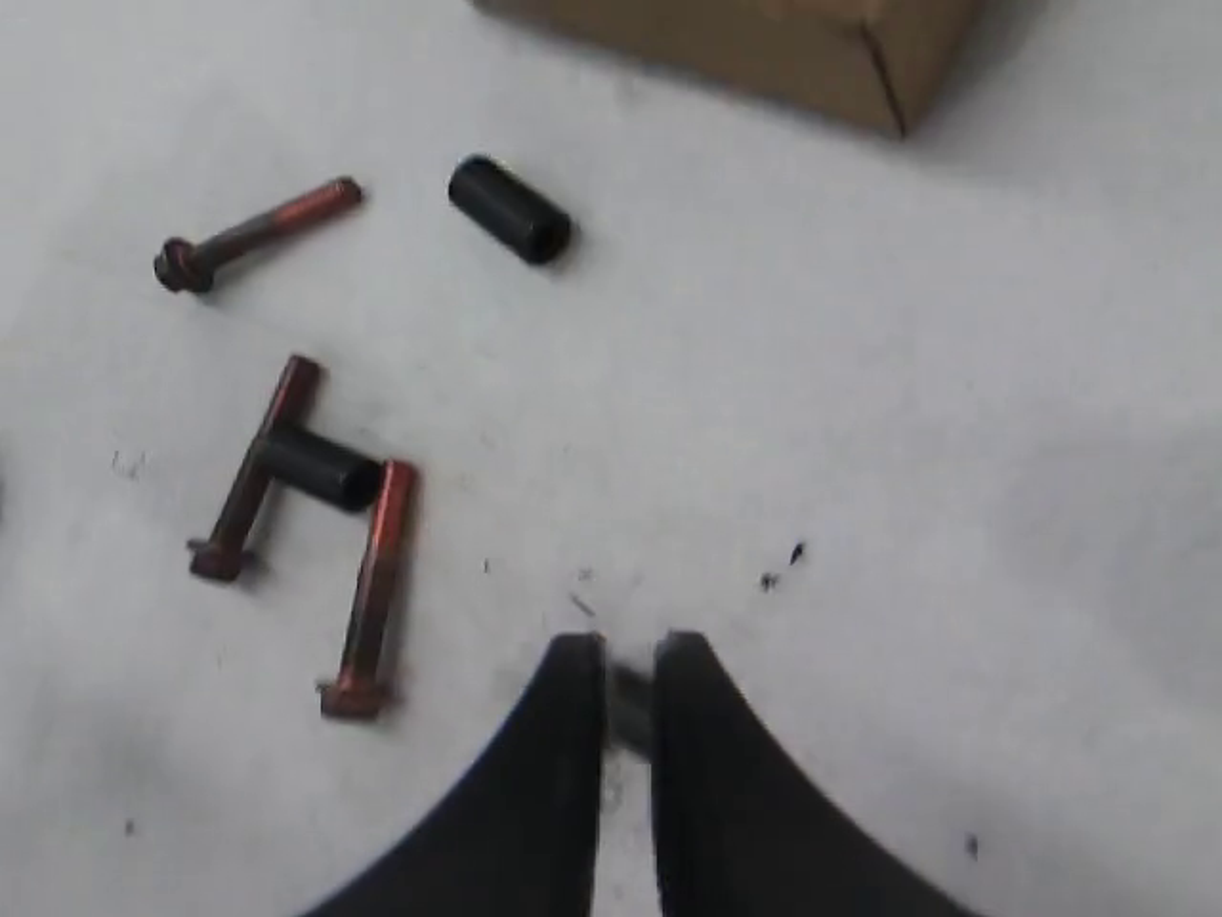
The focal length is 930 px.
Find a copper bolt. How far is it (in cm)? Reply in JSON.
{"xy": [218, 562], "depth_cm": 28.2}
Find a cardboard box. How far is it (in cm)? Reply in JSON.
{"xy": [867, 62], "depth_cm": 19.9}
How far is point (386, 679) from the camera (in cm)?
26.7
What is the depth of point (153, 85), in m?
0.351
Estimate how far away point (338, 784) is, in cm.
26.8
